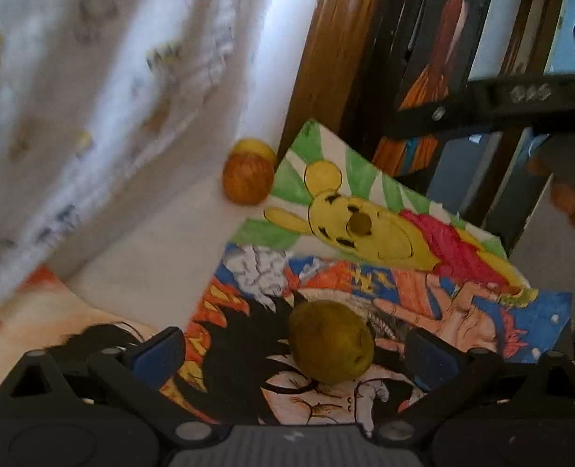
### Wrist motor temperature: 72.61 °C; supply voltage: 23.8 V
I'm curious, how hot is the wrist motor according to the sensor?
The wrist motor temperature reads 72.61 °C.

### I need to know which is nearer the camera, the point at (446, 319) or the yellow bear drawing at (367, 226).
point at (446, 319)

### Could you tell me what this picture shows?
A dark gripper is poised around a round, yellowish-brown fruit on a colorful cartoon-print cloth, with more round fruit and a pale patterned fabric behind it.

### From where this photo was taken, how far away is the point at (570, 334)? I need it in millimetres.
263

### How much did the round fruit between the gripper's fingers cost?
Can't tell from the photo

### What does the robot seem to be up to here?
Reaching to grasp a round fruit

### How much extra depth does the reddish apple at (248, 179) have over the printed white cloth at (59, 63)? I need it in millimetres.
252

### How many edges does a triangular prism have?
Nine edges

